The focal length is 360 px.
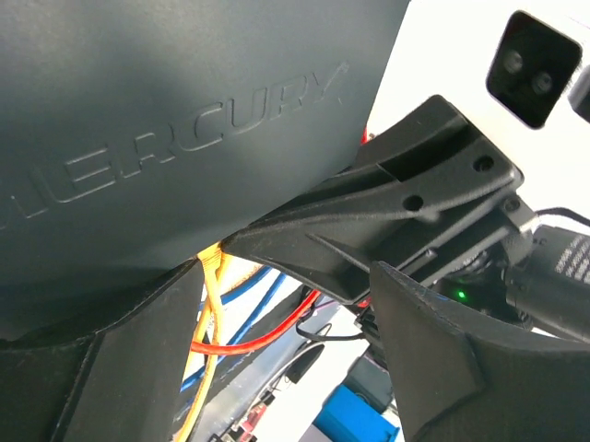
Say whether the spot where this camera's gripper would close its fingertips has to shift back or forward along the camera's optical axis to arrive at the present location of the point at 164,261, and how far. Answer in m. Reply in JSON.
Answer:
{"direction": "back", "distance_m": 0.031}

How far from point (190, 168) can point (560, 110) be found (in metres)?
0.159

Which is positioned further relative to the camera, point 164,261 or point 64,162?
point 164,261

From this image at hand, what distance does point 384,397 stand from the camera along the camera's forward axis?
106.41 inches

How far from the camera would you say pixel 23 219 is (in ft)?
0.240

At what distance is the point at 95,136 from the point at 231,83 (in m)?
0.034

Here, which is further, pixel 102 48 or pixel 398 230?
pixel 398 230

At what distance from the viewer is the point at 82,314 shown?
0.087 metres

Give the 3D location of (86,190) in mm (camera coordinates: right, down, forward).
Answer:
(-45, -8, 80)

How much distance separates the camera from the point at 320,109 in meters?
0.124

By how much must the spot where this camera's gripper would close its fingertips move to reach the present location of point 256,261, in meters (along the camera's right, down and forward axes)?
(-0.012, -0.002, 0.013)

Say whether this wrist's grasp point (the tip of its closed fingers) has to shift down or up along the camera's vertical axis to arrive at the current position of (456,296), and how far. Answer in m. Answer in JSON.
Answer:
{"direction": "down", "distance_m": 0.035}

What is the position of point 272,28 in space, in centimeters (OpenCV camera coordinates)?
(-0.4, -4.7, 8.6)

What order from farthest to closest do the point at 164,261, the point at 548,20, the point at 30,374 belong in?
the point at 548,20
the point at 164,261
the point at 30,374

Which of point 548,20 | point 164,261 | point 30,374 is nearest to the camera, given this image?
point 30,374

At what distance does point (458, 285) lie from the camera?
0.862ft

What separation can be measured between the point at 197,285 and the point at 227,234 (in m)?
0.025

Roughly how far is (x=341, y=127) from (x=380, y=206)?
0.125ft

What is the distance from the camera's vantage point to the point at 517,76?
16.6 centimetres

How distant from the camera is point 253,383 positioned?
0.612 m

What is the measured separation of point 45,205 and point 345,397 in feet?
9.561

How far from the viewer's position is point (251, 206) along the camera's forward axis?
0.136m

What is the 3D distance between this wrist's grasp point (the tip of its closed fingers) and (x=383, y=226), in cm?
5.4

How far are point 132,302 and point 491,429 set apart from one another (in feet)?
0.281

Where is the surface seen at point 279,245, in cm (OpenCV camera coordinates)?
(-0.4, 0.9, 16.0)

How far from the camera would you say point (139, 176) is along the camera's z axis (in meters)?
0.088

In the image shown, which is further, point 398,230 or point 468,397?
point 398,230
